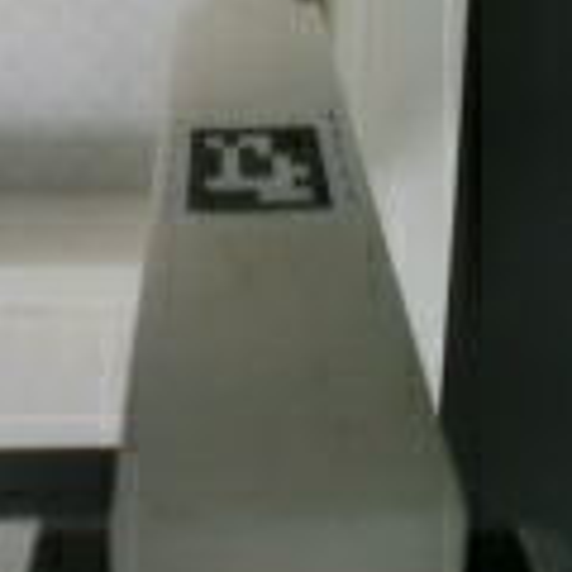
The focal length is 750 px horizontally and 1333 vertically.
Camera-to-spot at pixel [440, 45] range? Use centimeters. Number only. 16
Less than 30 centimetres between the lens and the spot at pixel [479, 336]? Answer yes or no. yes
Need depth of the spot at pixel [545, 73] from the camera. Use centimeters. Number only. 20
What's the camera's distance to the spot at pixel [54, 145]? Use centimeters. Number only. 19
